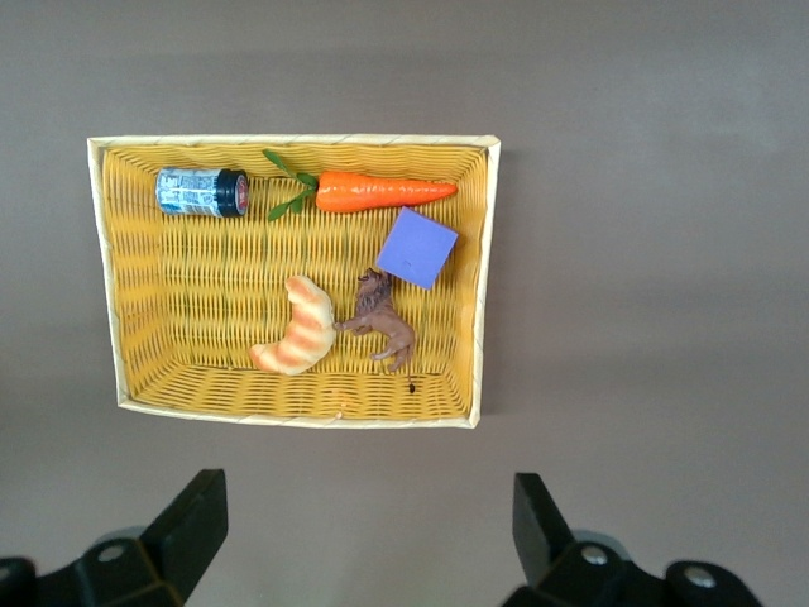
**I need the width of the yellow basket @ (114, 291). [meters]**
Something like 0.382 meters.

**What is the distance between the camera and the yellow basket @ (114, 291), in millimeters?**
Somewhere near 495 millimeters.

